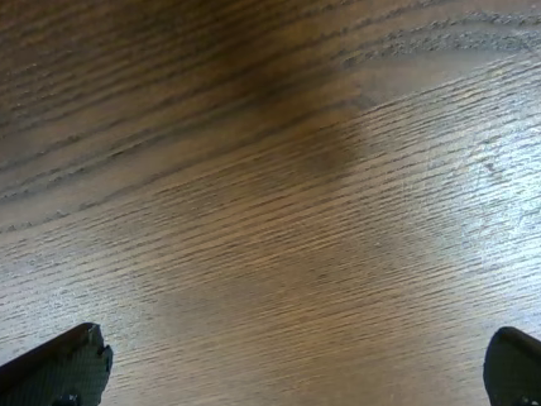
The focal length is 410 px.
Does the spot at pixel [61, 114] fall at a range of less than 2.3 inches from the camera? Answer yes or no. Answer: no
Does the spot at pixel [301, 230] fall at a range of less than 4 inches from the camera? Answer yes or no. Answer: no
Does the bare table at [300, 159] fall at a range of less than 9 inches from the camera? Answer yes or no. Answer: yes
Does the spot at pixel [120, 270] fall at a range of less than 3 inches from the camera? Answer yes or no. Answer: no
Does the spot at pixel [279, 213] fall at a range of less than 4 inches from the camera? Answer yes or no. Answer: no
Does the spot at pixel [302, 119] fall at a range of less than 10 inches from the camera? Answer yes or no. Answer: yes
